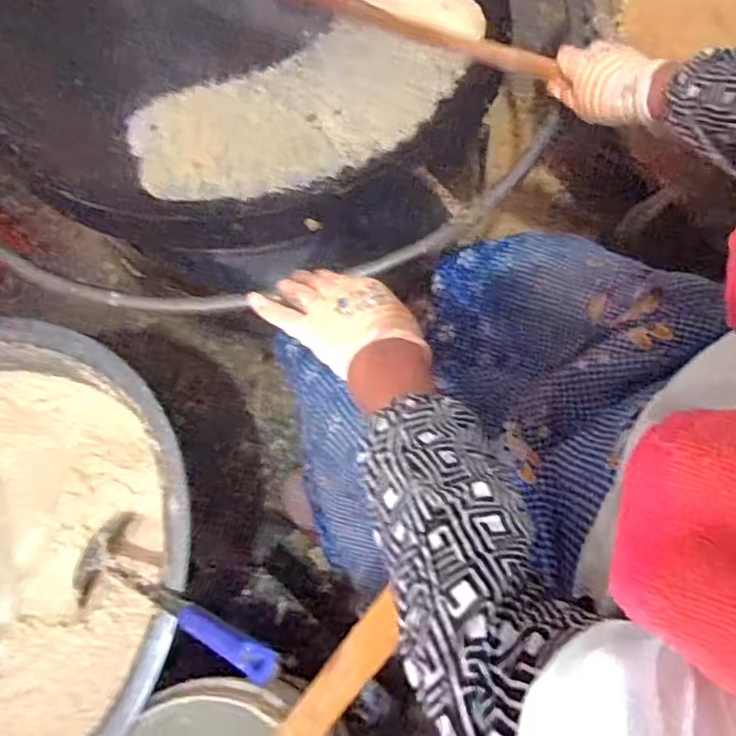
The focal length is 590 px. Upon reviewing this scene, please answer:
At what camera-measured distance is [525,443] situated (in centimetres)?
51.2

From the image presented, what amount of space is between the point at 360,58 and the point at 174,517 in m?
0.525

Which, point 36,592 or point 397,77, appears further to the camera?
point 36,592

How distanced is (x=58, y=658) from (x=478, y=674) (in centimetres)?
59.5

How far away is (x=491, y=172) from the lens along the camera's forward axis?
1172mm

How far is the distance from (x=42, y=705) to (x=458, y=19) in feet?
2.772

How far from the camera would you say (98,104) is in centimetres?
63.8

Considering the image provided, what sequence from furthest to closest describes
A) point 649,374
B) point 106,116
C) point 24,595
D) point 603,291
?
point 24,595, point 106,116, point 603,291, point 649,374

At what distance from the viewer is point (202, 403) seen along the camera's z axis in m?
1.071

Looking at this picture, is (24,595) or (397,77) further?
(24,595)

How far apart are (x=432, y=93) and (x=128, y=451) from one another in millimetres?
563

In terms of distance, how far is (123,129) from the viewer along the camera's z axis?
618 mm

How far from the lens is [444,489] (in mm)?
337

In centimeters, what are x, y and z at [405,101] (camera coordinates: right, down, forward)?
(4.1, -28.7, 59.3)

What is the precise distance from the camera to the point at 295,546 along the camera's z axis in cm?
99.8

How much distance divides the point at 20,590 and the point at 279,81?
62.8 cm

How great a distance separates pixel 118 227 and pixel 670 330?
548 mm

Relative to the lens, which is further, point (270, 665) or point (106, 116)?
point (106, 116)

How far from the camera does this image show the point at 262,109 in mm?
602

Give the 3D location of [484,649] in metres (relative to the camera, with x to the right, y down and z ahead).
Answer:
(0.051, 0.116, 0.262)

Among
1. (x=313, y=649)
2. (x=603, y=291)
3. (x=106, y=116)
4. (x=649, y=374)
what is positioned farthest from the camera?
(x=313, y=649)

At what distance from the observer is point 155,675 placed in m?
0.597

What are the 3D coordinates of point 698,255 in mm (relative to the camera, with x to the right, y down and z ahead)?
(458, -158, 764)
